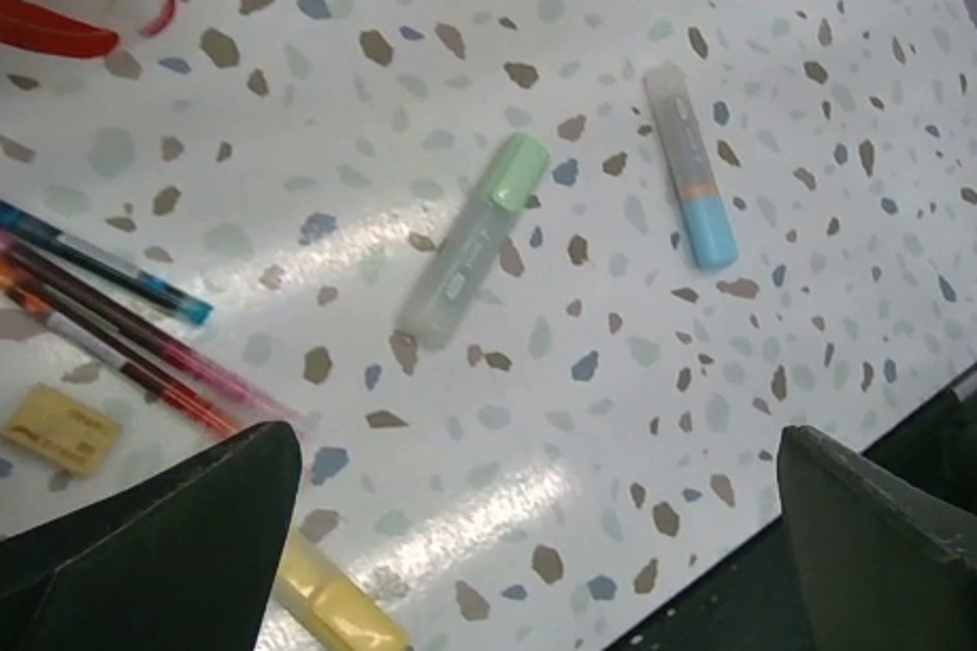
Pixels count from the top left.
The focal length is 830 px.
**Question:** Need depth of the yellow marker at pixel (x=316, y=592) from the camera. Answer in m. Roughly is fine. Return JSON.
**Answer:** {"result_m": 0.32}

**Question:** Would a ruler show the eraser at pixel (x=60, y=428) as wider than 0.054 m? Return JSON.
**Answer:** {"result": false}

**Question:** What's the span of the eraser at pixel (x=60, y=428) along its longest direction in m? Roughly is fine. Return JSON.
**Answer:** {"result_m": 0.03}

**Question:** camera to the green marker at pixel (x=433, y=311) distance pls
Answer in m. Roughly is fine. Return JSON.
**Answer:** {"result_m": 0.37}

